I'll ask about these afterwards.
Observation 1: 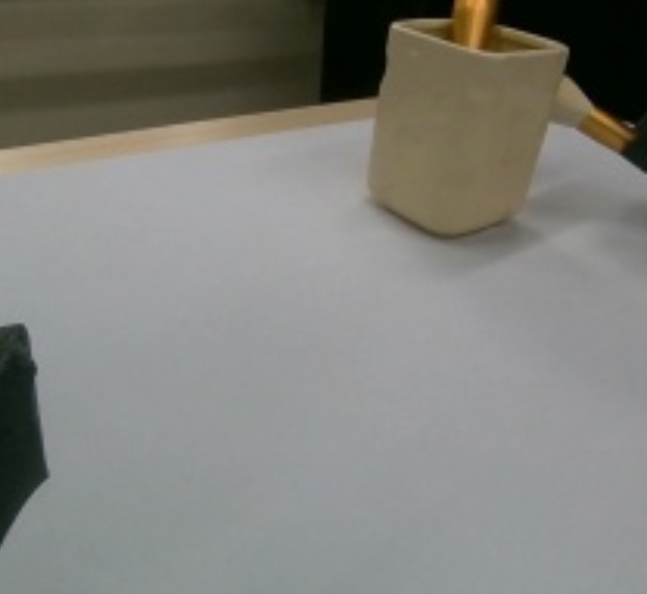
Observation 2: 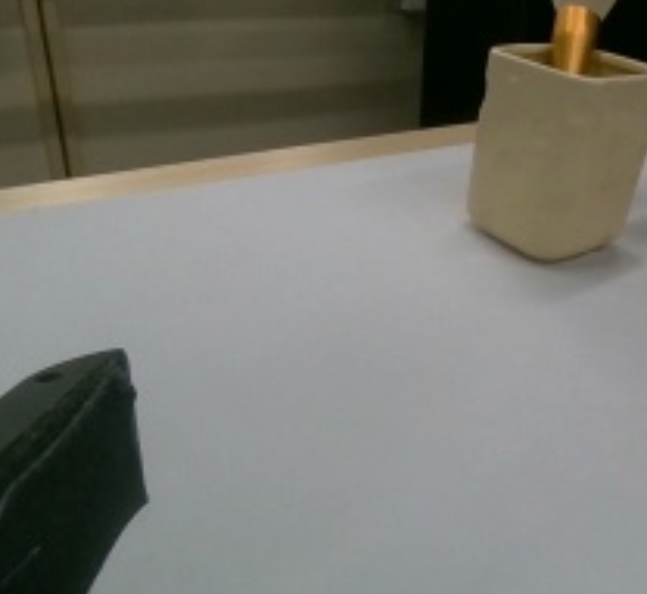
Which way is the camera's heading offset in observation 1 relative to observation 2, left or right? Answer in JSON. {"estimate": "right"}
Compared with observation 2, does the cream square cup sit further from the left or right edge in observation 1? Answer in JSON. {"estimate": "right"}
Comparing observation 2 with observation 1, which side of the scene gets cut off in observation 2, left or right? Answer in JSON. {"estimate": "right"}
